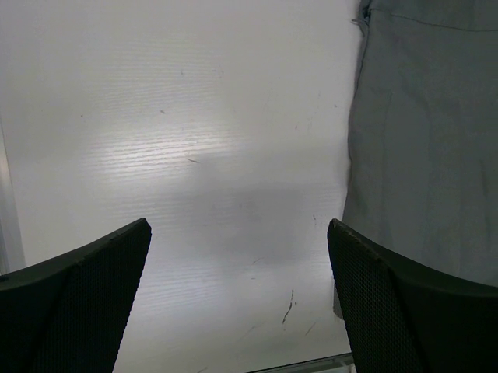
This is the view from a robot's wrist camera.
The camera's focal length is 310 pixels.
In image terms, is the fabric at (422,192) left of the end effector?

no

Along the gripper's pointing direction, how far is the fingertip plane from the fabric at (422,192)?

5in

